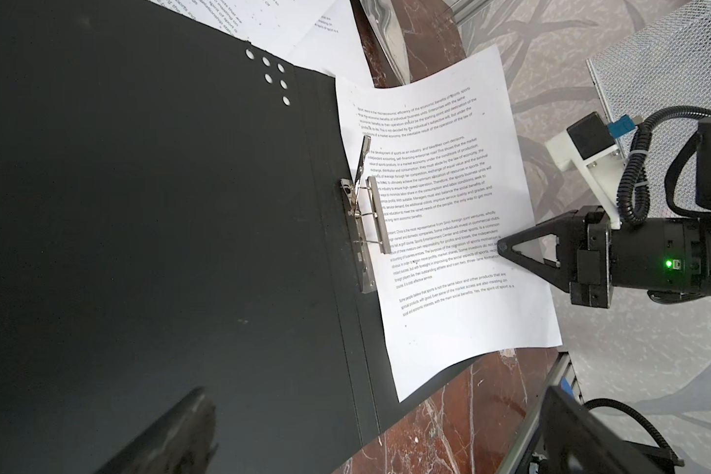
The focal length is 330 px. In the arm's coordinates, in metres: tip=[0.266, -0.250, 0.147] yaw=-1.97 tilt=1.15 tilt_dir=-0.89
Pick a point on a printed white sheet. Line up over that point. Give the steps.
Printed white sheet: pixel (442, 230)
Going straight down, the gripper lands at: (191, 404)
Gap right in the picture: about 0.208 m
Gap up in the picture: about 0.153 m
Picture right, in the arm's axes = (cos(yaw), sin(yaw)) = (cos(-1.97), sin(-1.97)) = (-0.389, -0.921)
Picture up, in the arm's axes = (-sin(yaw), cos(yaw)) = (0.921, -0.389)
Move = gap right * picture right + gap up * picture up = 0.208 * (-0.389, -0.921) + 0.153 * (0.921, -0.389) = (0.060, -0.251) m
New position = tip + move = (0.266, -0.250) + (0.060, -0.251) = (0.326, -0.501) m
Distance to move = sqrt(0.060^2 + (-0.251)^2) = 0.258 m
Already lined up (within 0.02 m)? 0.258 >= 0.02, so no
